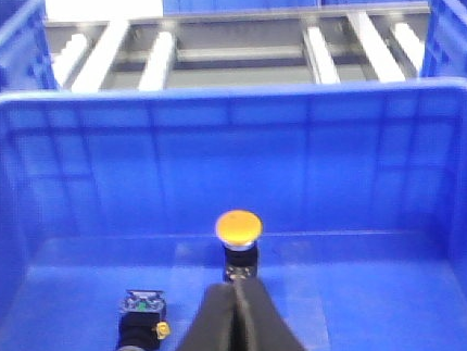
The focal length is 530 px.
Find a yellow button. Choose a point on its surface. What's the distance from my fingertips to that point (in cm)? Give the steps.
Where the fingertips would meet: pixel (238, 322), depth ~ 11.7 cm
Yellow button: pixel (239, 226), depth ~ 44.4 cm
Ahead = object depth - fingertip depth = 44.4 - 11.7 = 32.7 cm
Right of the fingertips ~ 0.9 cm
Down from the fingertips ~ 1.0 cm
Total distance = sqrt(ahead**2 + right**2 + down**2) = sqrt(32.7**2 + 0.9**2 + 1.0**2) = 32.7 cm
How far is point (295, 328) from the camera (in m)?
0.450
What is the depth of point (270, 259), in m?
0.519
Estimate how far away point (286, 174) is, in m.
0.505
